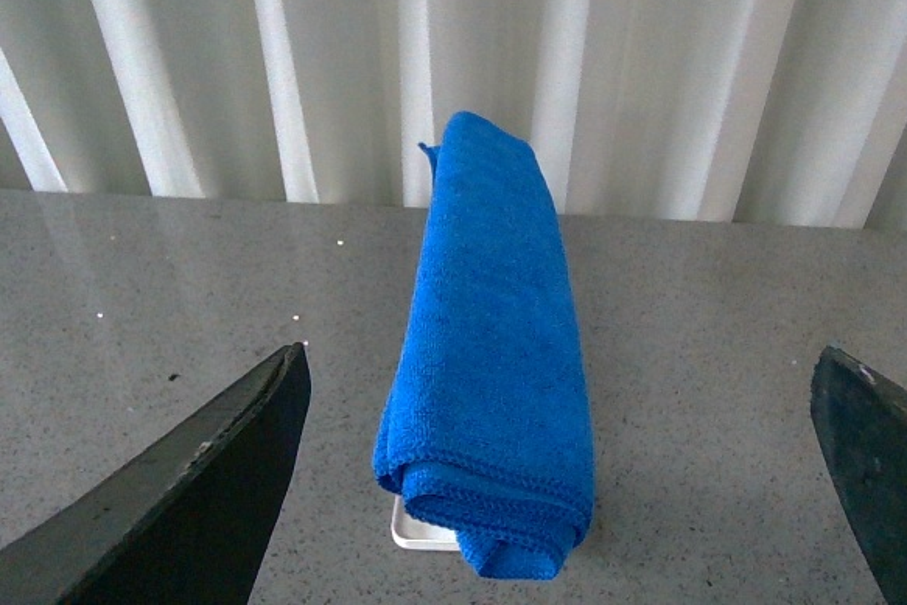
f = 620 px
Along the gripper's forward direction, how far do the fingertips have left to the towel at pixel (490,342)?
169 mm.
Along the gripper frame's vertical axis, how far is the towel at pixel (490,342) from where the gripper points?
Down: 132 mm.
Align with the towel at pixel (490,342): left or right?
Left.
